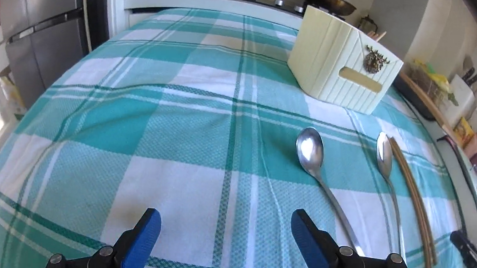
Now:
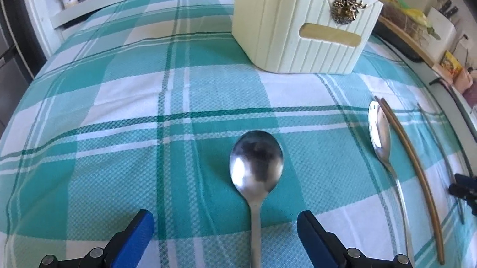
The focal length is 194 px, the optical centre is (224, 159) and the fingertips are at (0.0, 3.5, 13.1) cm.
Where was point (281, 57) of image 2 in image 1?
[322, 87]
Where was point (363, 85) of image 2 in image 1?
[378, 125]
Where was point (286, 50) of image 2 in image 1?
[327, 83]
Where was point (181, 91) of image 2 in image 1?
[251, 88]
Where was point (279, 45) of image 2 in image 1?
[323, 78]
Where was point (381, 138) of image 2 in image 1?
[384, 156]
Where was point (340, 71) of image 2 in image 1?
[362, 110]
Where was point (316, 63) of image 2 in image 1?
[345, 99]
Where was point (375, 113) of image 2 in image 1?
[382, 138]
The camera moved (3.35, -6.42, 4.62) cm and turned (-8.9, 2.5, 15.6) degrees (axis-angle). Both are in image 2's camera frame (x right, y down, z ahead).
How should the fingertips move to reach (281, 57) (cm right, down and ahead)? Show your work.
In image 1: (322, 87)
Lens distortion: too large to triangulate
Depth by eye ≈ 17.4 cm
Right of the camera ≈ 5.8 cm
Down from the camera ≈ -10.5 cm
Offset = (right, down, depth) - fingertips = (5.8, -10.5, 17.4) - (0.0, 3.5, 13.1) = (5.8, -14.0, 4.3) cm
Between the fingers? no
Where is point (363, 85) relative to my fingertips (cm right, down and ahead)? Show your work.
In image 1: (378, 125)
Lens distortion: too large to triangulate
Depth by eye ≈ 20.7 cm
Right of the camera ≈ 19.5 cm
Down from the camera ≈ -10.4 cm
Offset = (right, down, depth) - fingertips = (19.5, -10.4, 20.7) - (0.0, 3.5, 13.1) = (19.5, -13.9, 7.6) cm
Between the fingers? no
